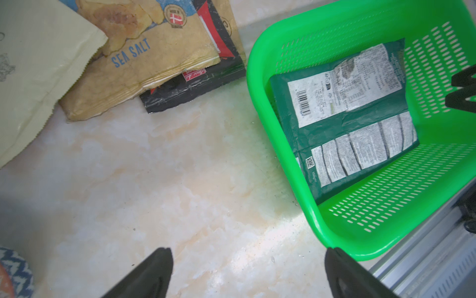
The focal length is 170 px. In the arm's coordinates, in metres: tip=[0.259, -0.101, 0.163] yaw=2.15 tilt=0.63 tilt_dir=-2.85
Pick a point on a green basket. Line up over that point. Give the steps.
Green basket: at (361, 221)
Spot straight below the gripper: (222, 209)
Gap right in the picture: about 0.173 m
Gap up in the picture: about -0.012 m
Picture right, in the arm's axes = (cos(yaw), sin(yaw)) = (cos(2.15), sin(2.15)) = (-0.547, 0.837)
Picture up, in the arm's axes = (-sin(yaw), cos(yaw)) = (-0.837, -0.547)
Move = gap right * picture right + gap up * picture up = 0.173 * (-0.547, 0.837) + (-0.012) * (-0.837, -0.547) = (-0.085, 0.151) m
Goal = tip + move = (0.259, -0.101) + (-0.085, 0.151) = (0.174, 0.050) m
Length of the move = sqrt((-0.085)^2 + 0.151^2) = 0.173 m
Lined up before moving (within 0.02 m)? 0.173 >= 0.02, so no
